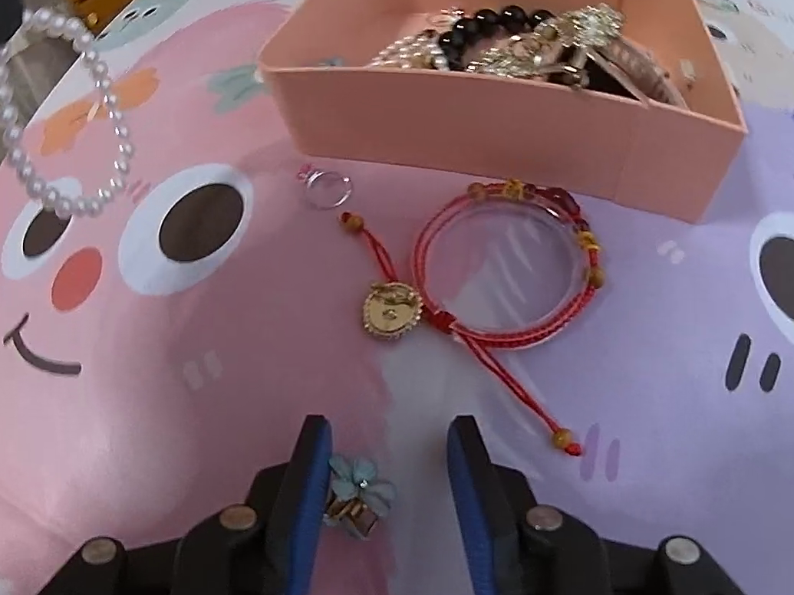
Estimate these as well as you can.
Query: Looking at the picture, would you say the pink box at 653,157 is left or right of the small gold pendant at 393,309?
Result: right
Query: The small gold pendant is the goal: which vertical direction on screen gets the pink box at 653,157 there?
Result: down
Query: Hey, can you tell me if the small gold pendant is narrower than 0.0078 metres?
Result: No.
